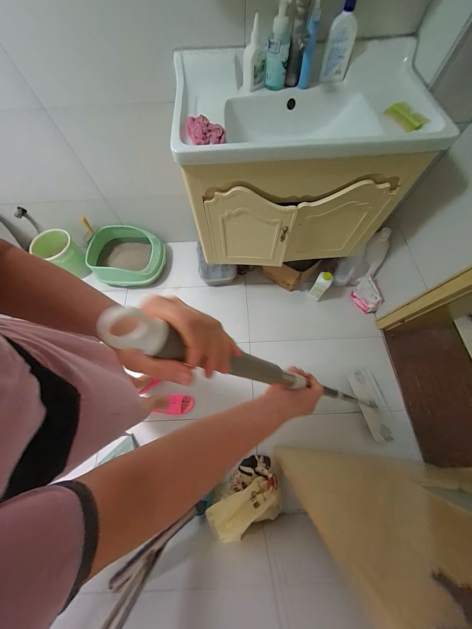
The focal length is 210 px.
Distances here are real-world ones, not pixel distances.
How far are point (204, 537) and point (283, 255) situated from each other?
120.3 cm

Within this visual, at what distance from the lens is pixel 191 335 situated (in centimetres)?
17.2

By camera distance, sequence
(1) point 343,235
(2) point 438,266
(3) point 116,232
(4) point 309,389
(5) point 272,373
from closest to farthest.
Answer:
(5) point 272,373
(4) point 309,389
(1) point 343,235
(2) point 438,266
(3) point 116,232

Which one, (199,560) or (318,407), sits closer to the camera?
(199,560)

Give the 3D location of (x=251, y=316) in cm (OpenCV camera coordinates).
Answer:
(10.4, 1.4, 141.5)

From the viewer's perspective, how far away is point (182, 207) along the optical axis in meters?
1.26

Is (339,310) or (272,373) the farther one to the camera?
(339,310)

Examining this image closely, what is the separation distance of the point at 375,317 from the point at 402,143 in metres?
0.94

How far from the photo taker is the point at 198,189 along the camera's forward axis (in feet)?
2.25

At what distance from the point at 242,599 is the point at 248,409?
642 mm

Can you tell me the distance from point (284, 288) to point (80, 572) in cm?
134.4

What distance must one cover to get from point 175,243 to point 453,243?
5.256ft

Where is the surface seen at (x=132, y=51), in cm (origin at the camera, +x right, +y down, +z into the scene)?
(-35.5, -90.6, 70.5)

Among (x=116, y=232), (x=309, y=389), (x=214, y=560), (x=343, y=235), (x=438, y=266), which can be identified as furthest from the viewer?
(x=116, y=232)

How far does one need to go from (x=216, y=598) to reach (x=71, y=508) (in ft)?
2.39

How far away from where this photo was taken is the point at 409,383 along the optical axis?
45.10 inches

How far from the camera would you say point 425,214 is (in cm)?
94.7

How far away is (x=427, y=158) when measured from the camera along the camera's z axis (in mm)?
590

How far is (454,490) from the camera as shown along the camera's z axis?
2.195 feet

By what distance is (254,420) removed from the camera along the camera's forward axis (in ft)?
1.00

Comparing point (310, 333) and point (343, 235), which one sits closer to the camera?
point (343, 235)

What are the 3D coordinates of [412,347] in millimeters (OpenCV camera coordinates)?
(1019, 190, 1186)

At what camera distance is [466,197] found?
0.85 metres
